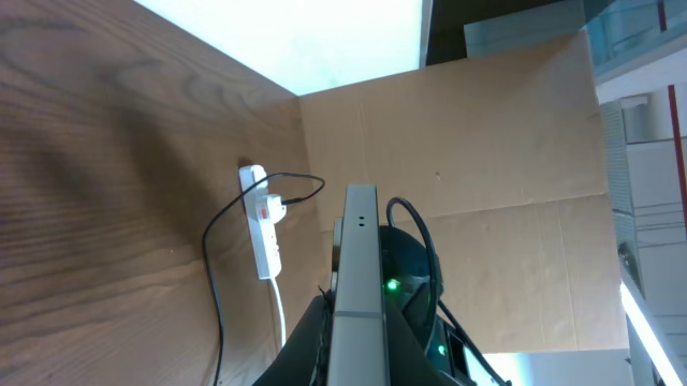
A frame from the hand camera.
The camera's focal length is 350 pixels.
The spot at (247, 89) is it farther from camera than the spot at (63, 251)? Yes or no?
Answer: Yes
Please report the distance between the lens and the spot at (306, 31). In metres, please. Number only.
Answer: 0.618
What depth does the camera see the spot at (258, 358) at in metres? Number only.
Answer: 0.576
Could you check if the spot at (188, 33) is closer to the camera than 1.2 meters? Yes or no?
Answer: Yes
Compute the norm of the vector from the spot at (247, 89) to the spot at (329, 97). In metres, please. Number only.
Answer: 0.352
Which is closer: the spot at (607, 23), the spot at (329, 97)?
Answer: spot at (329, 97)
